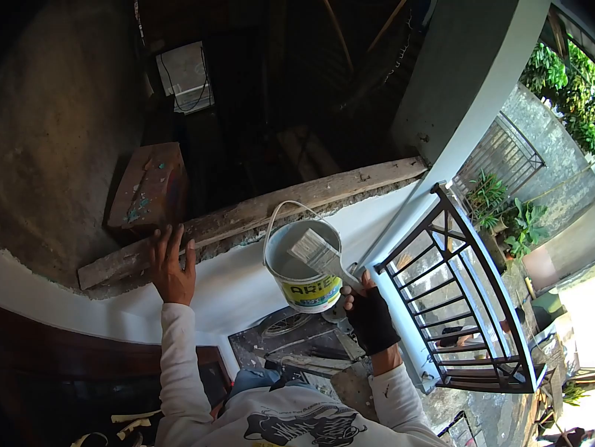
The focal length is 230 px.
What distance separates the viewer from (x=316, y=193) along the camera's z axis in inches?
21.27

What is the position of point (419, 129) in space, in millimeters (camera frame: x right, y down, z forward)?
(387, -307, 615)

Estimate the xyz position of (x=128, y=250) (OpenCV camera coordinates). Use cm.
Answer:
(-39.7, 5.6, 42.5)

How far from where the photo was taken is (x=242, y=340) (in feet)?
6.493

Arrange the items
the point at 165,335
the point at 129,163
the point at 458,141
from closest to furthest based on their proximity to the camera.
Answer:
the point at 165,335 → the point at 458,141 → the point at 129,163

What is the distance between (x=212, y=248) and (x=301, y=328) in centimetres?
178.1

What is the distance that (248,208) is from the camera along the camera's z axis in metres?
0.500

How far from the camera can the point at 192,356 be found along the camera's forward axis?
0.379 m

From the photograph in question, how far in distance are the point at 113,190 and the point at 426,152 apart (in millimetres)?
1165

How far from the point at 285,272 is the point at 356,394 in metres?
0.394

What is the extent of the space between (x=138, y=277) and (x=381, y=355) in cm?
61.2

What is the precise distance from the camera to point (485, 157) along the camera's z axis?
2720 mm

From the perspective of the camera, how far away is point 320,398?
0.353m

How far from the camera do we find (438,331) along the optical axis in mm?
2020

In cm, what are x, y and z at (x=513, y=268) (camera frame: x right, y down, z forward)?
(362.5, 69.5, 248.8)

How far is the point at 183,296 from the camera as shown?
0.410 meters

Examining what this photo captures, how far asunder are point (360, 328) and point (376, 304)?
6.9cm

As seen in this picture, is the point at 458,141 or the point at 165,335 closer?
the point at 165,335

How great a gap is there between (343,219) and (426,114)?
16.97 inches

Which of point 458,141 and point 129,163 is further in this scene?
point 129,163

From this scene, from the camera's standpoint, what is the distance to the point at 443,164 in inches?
25.56

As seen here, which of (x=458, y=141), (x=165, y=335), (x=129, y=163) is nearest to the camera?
(x=165, y=335)
